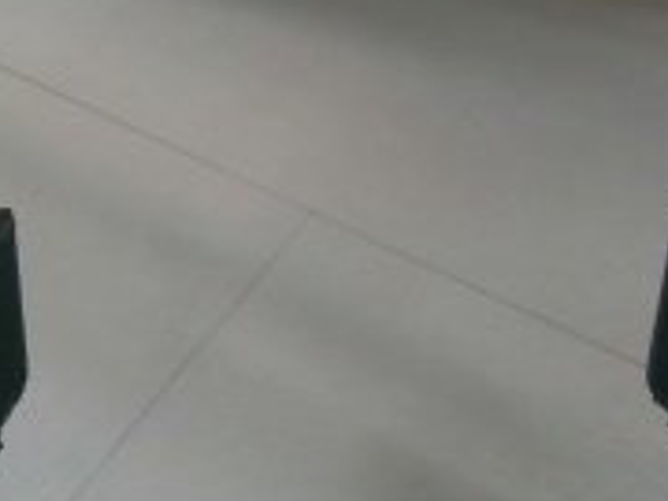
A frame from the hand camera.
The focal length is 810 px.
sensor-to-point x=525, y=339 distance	169 mm
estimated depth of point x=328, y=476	155 mm
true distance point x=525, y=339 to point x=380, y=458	39 mm
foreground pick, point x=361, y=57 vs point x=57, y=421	point x=57, y=421
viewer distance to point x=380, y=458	157 mm
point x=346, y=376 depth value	167 mm
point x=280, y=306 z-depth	178 mm
